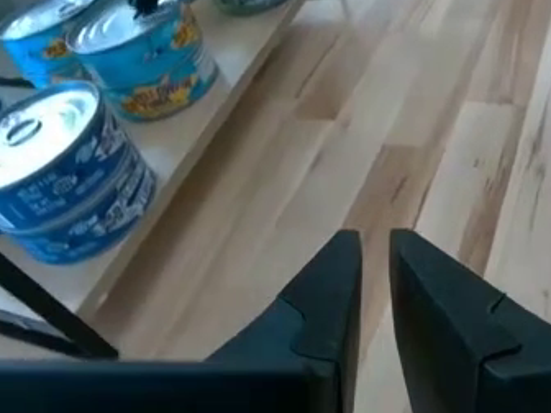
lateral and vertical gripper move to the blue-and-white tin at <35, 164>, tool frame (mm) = 154 to the left, then 32 down
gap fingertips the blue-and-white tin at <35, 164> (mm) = 212
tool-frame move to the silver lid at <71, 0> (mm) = 213 to the left, then 35 up, then 329 forward
